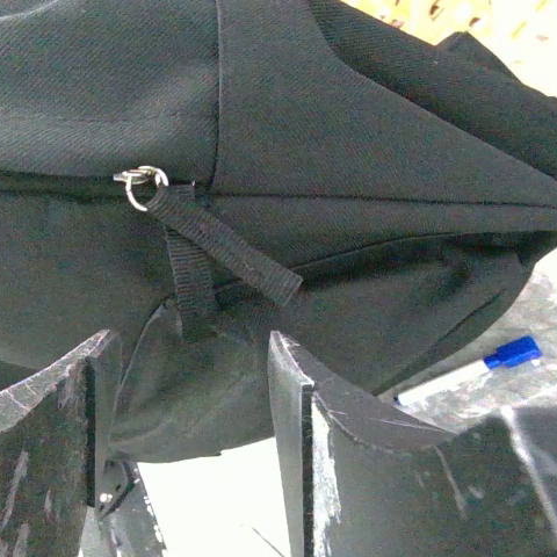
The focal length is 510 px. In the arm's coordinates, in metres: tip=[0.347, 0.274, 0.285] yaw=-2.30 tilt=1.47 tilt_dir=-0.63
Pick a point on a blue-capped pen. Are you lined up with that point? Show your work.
Blue-capped pen: pixel (469, 369)
Where the gripper would land if lowered straight down: (508, 472)
Gap right in the image ~ -0.004 m
Gap up in the image ~ 0.068 m
Image right, in the arm's axes = (cos(yaw), sin(yaw)) = (cos(-2.30), sin(-2.30)) = (-0.666, -0.746)
Image up, in the arm's axes = (-sin(yaw), cos(yaw)) = (0.746, -0.666)
Move = gap right * image right + gap up * image up = -0.004 * (-0.666, -0.746) + 0.068 * (0.746, -0.666) = (0.053, -0.042) m
New position = tip + move = (0.347, 0.274) + (0.053, -0.042) = (0.400, 0.232) m
Length of the move = sqrt(0.053**2 + (-0.042)**2) = 0.068 m
Lined up (within 0.02 m)? 0.068 >= 0.02, so no
